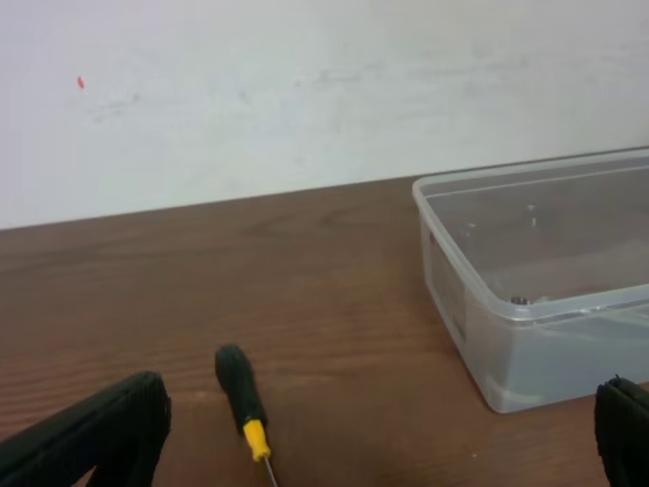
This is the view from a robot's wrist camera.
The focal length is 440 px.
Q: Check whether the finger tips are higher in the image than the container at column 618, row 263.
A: No.
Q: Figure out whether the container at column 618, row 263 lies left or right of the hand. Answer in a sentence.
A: That's right.
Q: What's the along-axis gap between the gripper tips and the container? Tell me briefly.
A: 30.0 cm from the fingertips.
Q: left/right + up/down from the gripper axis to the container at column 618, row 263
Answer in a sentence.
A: Move 22.7 cm to the right and 12.9 cm down.
